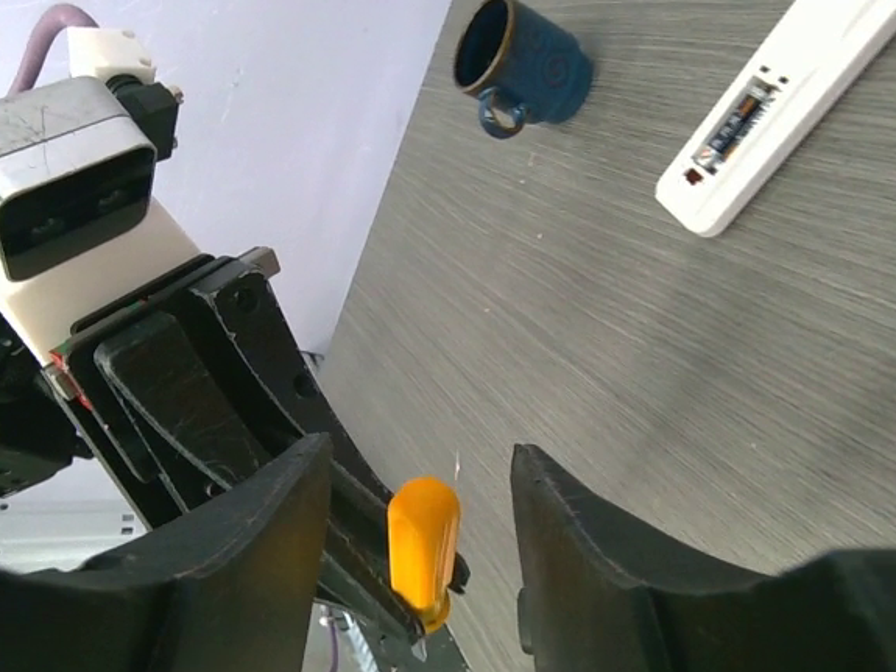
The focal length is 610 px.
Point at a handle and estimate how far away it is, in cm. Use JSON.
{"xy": [496, 128], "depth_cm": 40.2}
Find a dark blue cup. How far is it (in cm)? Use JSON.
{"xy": [527, 70], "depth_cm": 38.6}
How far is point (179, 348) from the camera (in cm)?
16.9
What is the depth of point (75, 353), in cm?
16.2
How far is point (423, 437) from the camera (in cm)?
53.2
